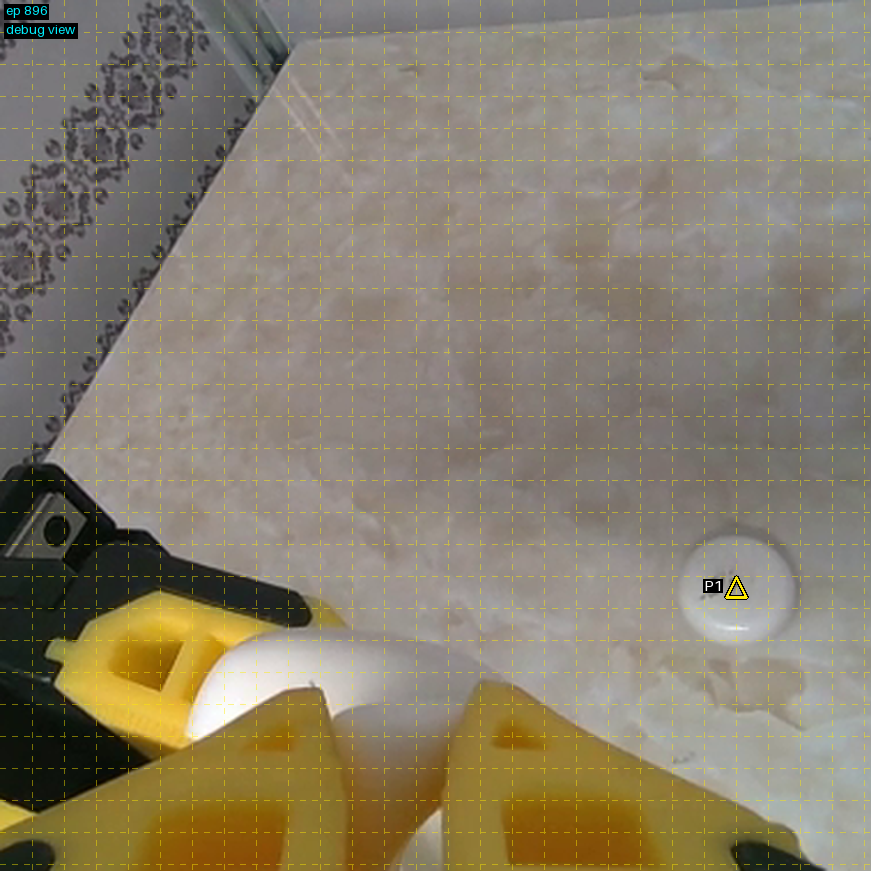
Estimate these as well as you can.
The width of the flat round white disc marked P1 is 1.9 inches.
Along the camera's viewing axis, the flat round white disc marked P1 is 15.5 inches out.
